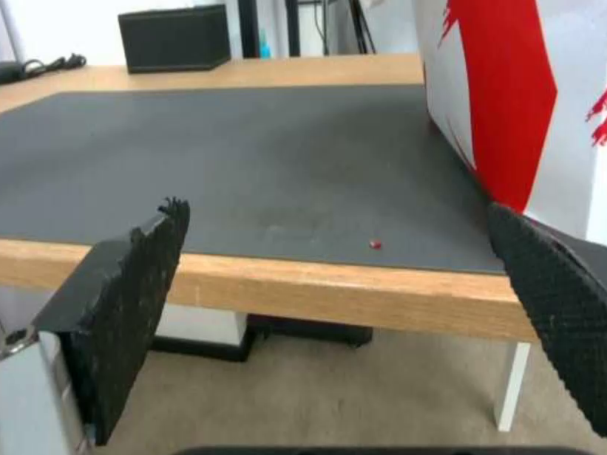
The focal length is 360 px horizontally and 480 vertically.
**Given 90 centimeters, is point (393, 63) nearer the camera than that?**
yes

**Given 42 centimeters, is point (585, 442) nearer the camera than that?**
no

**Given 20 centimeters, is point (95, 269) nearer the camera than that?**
yes

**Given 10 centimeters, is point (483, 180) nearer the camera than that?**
no

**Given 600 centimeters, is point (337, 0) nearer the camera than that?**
yes

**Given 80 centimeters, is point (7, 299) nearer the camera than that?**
no

